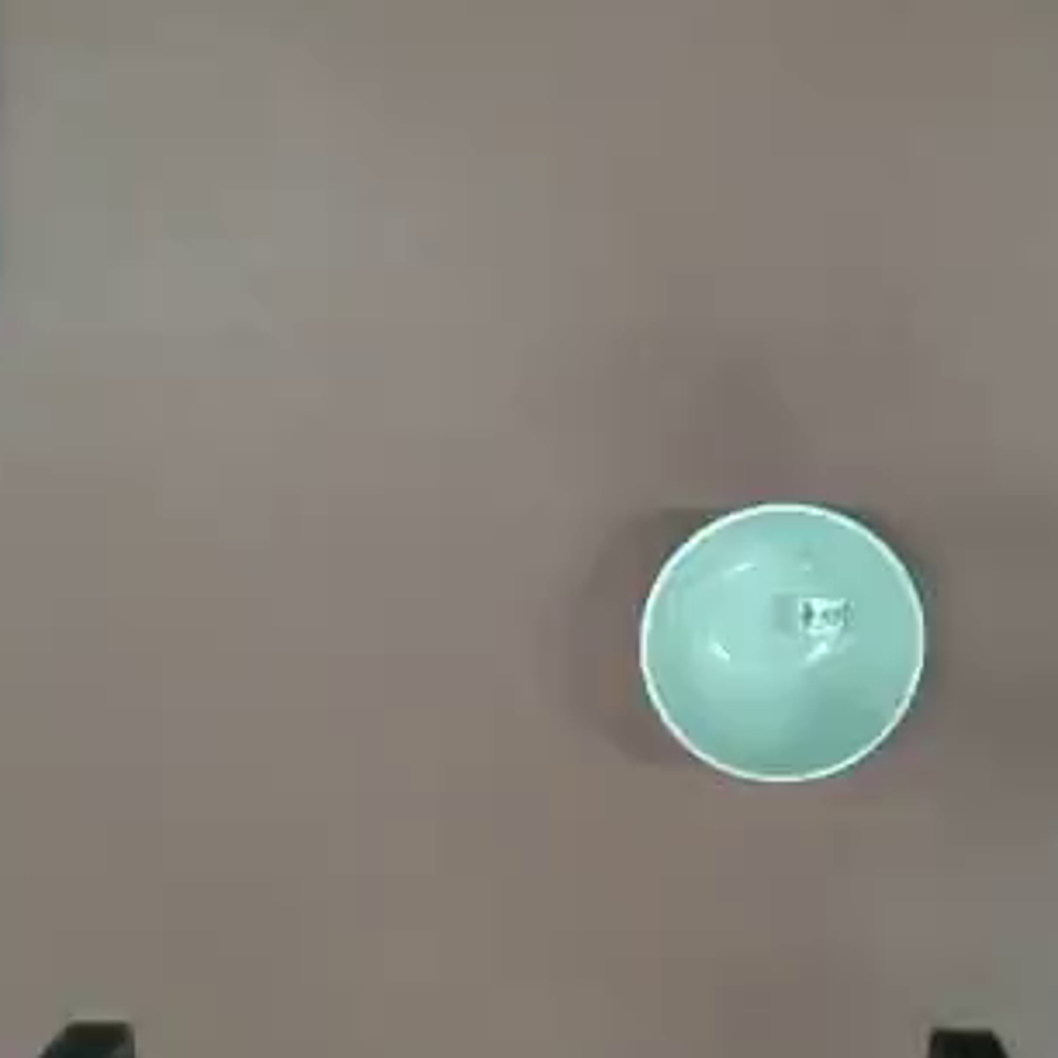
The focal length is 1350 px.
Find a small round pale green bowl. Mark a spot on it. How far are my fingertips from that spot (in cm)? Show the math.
Where the fingertips would meet: pixel (540, 1052), depth ≈ 15.6 cm
Small round pale green bowl: pixel (786, 630), depth ≈ 61.2 cm
Ahead = object depth - fingertip depth = 61.2 - 15.6 = 45.6 cm
Right of the fingertips ≈ 8.8 cm
Down from the fingertips ≈ -4.4 cm
Total distance = √(ahead² + right² + down²) = √(45.6² + 8.8² + (-4.4)²) = 46.6 cm
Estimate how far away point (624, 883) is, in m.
0.646
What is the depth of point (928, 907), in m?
0.645
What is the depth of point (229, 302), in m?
0.603
